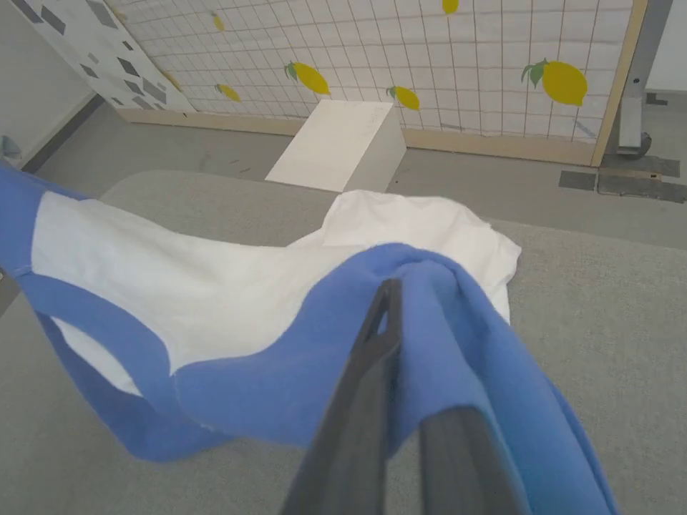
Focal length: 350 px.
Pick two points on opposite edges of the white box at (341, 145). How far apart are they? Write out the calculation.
Real size ≈ 29.9 cm
Opposite edges: (291, 143), (406, 149)
Apparent size = √((406 - 291)² + (149 - 143)²) = 115 px
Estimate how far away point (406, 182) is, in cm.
92.8
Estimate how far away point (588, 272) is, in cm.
30.2
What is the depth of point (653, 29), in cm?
66.1
